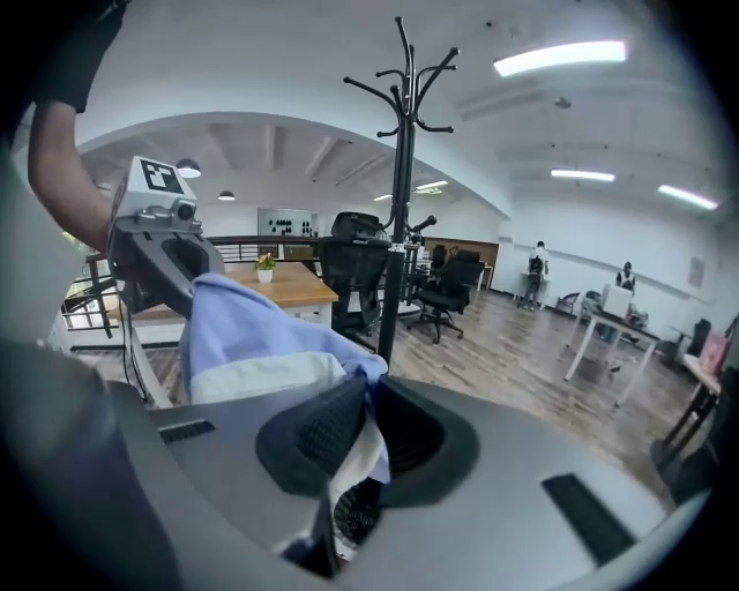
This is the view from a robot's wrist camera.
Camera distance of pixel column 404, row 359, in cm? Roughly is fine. I'd estimate 152 centimetres.
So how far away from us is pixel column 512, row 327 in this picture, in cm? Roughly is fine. 228 centimetres.
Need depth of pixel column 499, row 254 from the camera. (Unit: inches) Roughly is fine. The depth is 166 inches.
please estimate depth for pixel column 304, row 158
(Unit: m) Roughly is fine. 4.43 metres.
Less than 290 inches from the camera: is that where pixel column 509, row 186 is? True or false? true
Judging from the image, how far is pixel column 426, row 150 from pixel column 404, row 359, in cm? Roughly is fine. 264 centimetres or so.
